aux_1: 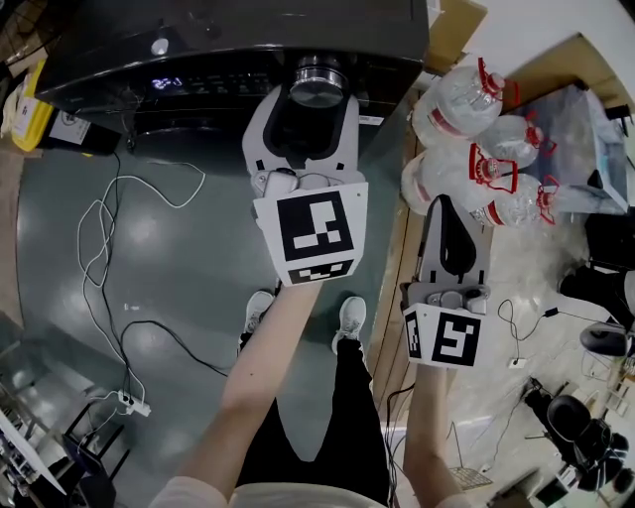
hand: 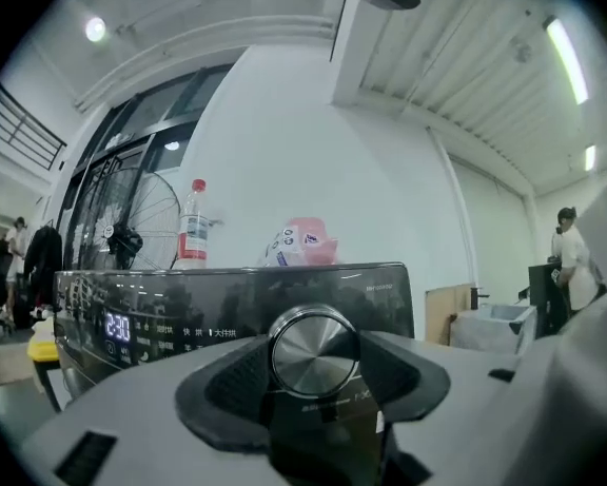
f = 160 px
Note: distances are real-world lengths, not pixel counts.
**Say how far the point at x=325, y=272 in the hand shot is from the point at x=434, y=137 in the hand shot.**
Around 2.149 meters, point to point.

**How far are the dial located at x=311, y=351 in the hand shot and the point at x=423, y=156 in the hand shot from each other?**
Somewhere around 1.784 meters.

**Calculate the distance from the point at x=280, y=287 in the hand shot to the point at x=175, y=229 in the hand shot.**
About 1.060 meters apart.

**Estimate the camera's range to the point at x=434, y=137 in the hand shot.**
1.246 meters, roughly.

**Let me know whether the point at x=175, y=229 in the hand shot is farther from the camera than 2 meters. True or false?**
false

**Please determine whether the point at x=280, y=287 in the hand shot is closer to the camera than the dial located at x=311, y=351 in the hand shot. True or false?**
false

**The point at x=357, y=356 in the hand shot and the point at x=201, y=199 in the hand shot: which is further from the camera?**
That's the point at x=201, y=199 in the hand shot.

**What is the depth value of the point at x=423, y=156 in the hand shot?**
Maybe 1.171 meters.

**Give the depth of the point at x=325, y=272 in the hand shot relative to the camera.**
I'd say 0.123 meters.

